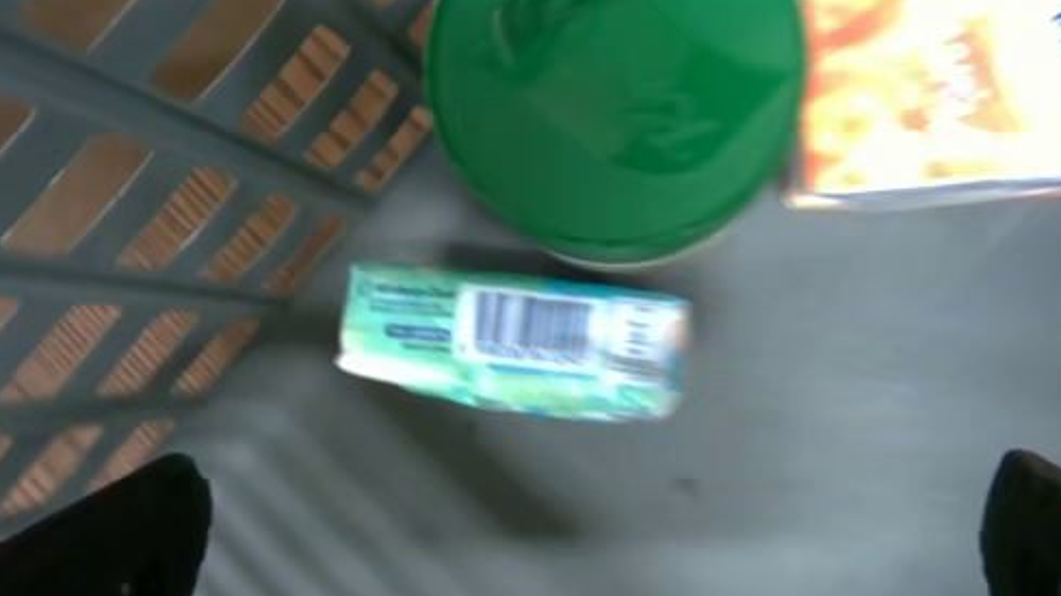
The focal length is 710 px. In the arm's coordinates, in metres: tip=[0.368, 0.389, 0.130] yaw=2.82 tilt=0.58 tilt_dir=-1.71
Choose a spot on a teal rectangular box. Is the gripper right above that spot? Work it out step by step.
Teal rectangular box: at (492, 341)
Going straight down, the gripper lands at: (602, 429)
Error right in the image ≈ -0.024 m
Error up in the image ≈ 0.019 m
Image right, in the arm's axes = (cos(yaw), sin(yaw)) = (cos(2.82), sin(2.82)) = (-0.949, 0.316)
Image up, in the arm's axes = (-sin(yaw), cos(yaw)) = (-0.316, -0.949)
Move = error right × image right + error up × image up = -0.024 × (-0.949, 0.316) + 0.019 × (-0.316, -0.949) = (0.017, -0.026) m
Goal = tip + move = (0.368, 0.389) + (0.017, -0.026) = (0.385, 0.363) m
Length of the move = √(0.017² + (-0.026)²) = 0.031 m
Lined up (within 0.02 m)? 0.031 ≥ 0.02, so no
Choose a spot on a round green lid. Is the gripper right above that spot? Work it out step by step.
Round green lid: at (618, 40)
Going straight down, the gripper lands at: (602, 429)
Error right in the image ≈ 0.006 m
Error up in the image ≈ 0.071 m
Image right, in the arm's axes = (cos(yaw), sin(yaw)) = (cos(2.82), sin(2.82)) = (-0.949, 0.316)
Image up, in the arm's axes = (-sin(yaw), cos(yaw)) = (-0.316, -0.949)
Move = error right × image right + error up × image up = 0.006 × (-0.949, 0.316) + 0.071 × (-0.316, -0.949) = (-0.028, -0.065) m
Goal = tip + move = (0.368, 0.389) + (-0.028, -0.065) = (0.340, 0.324) m
Length of the move = √((-0.028)² + (-0.065)²) = 0.071 m
Lined up (within 0.02 m)? 0.071 ≥ 0.02, so no
